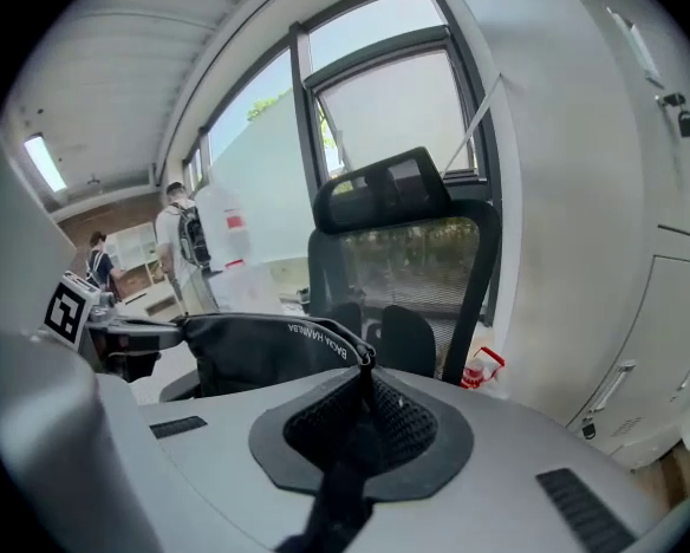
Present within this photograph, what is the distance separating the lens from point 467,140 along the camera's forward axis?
0.37 meters

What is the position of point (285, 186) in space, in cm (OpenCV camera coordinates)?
(-43.3, -64.2, 118.6)

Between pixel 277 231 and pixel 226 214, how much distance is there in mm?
566

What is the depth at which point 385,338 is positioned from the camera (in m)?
0.37

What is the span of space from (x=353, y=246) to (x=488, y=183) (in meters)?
0.64

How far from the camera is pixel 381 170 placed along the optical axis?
1.241 feet

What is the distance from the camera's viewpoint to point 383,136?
85.6cm

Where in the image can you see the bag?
(246, 349)

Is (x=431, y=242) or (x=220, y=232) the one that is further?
(x=220, y=232)

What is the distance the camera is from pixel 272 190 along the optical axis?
1269 millimetres

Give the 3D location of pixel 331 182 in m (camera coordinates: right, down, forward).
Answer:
(-0.040, -0.254, 0.456)

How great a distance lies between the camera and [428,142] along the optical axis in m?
0.76

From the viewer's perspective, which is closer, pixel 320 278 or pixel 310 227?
pixel 320 278

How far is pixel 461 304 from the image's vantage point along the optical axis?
28.8cm

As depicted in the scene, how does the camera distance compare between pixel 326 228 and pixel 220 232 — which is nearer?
pixel 326 228

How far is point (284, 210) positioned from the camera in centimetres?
127.4

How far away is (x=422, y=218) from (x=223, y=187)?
1021 mm

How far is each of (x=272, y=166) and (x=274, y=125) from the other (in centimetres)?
30.3
